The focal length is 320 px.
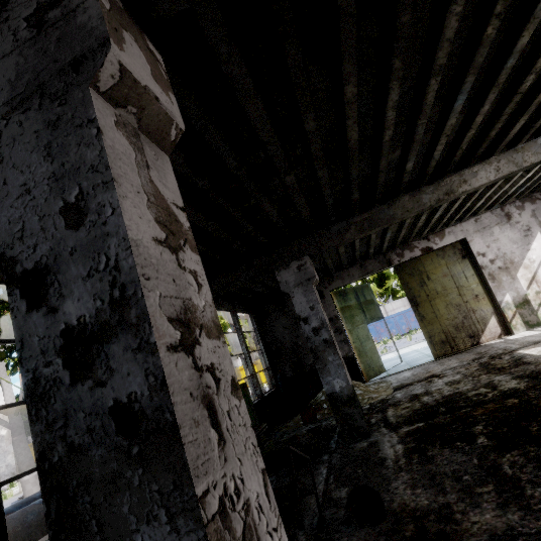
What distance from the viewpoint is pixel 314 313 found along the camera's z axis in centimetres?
688

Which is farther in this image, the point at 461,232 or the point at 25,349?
the point at 461,232

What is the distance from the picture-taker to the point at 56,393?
1.13 m

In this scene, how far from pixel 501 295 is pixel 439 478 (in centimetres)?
992

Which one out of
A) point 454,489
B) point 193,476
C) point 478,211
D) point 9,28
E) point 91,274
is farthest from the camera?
point 478,211

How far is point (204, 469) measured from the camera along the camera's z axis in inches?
39.9

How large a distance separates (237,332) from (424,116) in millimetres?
8689

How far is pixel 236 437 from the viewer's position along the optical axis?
129 centimetres

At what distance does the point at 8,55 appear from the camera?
1480 mm

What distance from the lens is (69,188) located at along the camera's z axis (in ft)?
4.14

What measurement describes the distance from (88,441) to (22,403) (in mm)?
3851

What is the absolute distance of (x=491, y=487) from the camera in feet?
10.9

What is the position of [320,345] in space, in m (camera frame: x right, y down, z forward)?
(1.07, 1.60, 6.73)

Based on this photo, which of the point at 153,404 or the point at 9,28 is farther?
the point at 9,28

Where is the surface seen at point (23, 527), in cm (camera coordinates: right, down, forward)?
(-384, 402, 506)

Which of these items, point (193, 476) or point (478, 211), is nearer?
point (193, 476)

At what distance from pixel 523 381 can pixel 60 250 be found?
7.98 meters

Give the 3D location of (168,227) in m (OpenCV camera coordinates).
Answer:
(-0.45, -0.19, 1.48)

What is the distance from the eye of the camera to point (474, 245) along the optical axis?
11.9 meters

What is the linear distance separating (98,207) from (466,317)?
13.4 m

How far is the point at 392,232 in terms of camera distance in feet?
35.5

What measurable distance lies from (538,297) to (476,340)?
2543mm

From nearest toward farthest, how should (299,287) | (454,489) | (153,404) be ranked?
(153,404), (454,489), (299,287)
